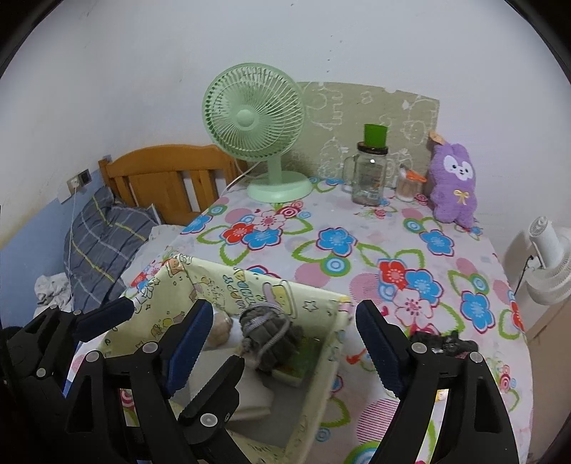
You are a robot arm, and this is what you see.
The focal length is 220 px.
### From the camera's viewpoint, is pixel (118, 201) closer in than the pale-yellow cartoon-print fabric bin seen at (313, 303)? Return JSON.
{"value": false}

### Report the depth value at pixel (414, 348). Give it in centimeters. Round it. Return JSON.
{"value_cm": 7}

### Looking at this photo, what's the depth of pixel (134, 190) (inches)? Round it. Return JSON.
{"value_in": 35}

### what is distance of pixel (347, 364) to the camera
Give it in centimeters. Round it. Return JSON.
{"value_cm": 22}

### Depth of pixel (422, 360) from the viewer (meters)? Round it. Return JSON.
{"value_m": 0.06}

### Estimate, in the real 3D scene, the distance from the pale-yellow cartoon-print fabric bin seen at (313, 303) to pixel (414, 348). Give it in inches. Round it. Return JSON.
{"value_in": 5}

